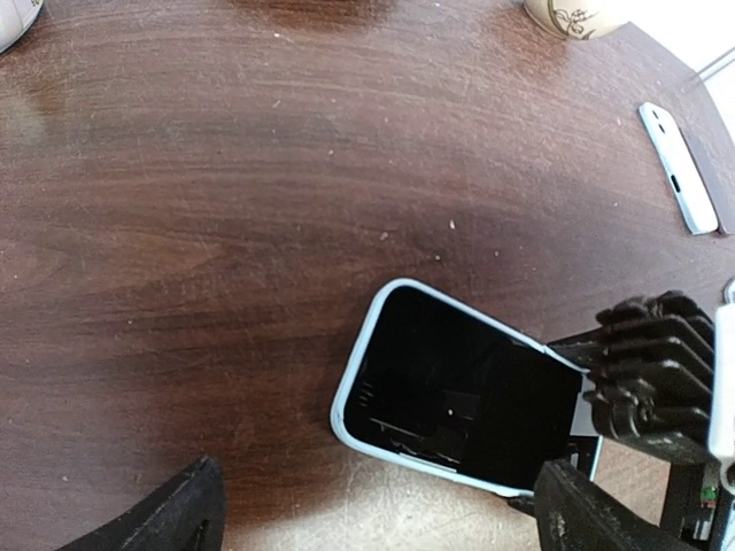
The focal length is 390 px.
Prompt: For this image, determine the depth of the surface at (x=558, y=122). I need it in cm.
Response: I'd estimate 25.7 centimetres.

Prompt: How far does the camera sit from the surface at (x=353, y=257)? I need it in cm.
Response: About 17.3 centimetres.

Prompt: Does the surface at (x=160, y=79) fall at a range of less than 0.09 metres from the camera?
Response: No

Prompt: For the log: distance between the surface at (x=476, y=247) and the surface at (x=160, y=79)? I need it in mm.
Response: Approximately 191 millimetres.

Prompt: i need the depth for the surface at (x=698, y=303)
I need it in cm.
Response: Around 27.7 centimetres.

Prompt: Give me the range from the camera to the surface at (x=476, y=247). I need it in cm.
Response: Around 19.7 centimetres.

